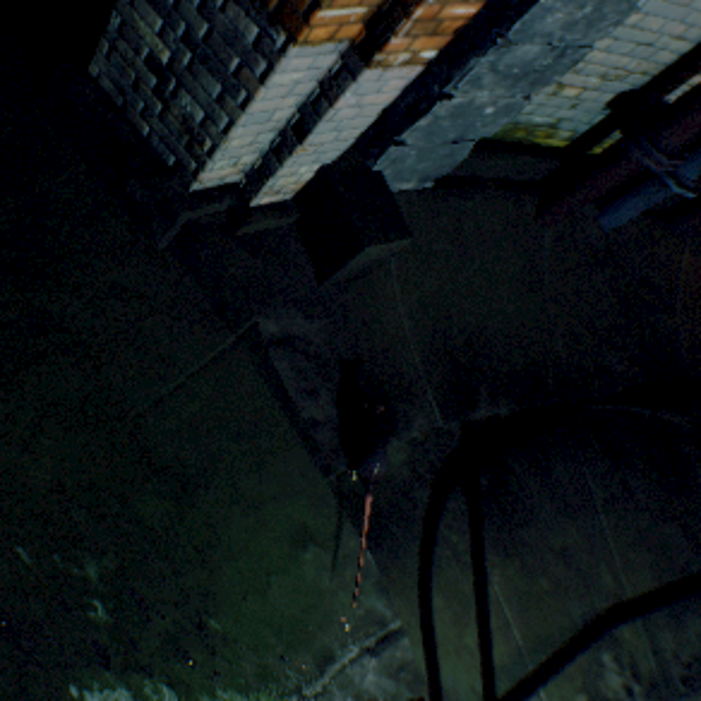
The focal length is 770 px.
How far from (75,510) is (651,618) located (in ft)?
10.9

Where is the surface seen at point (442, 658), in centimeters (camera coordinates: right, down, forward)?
(40, 144, 401)

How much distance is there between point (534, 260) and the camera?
5149 mm

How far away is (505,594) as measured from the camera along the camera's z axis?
436 centimetres

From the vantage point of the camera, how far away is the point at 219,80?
10.5 ft

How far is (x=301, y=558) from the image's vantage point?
3.84 metres

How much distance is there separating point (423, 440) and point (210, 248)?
1.62 m

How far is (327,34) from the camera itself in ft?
9.58

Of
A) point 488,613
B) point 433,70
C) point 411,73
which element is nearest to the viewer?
point 411,73

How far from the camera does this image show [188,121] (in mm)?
3436

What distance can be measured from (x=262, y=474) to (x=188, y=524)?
433mm

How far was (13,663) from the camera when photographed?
312 centimetres

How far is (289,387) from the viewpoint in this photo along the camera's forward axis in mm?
3896

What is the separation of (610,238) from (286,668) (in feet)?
11.6

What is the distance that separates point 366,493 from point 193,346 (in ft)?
3.63

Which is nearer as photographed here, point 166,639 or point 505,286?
point 166,639

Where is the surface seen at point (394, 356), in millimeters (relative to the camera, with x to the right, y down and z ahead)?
(211, 7, 4361)

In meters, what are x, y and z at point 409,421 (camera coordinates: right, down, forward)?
(0.28, 0.35, 4.28)

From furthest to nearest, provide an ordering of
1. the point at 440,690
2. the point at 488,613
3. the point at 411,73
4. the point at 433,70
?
the point at 488,613 → the point at 440,690 → the point at 433,70 → the point at 411,73

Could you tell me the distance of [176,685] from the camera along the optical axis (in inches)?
136

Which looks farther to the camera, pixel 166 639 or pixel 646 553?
pixel 646 553

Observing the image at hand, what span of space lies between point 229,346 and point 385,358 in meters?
0.88

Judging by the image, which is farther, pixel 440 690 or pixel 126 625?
pixel 440 690
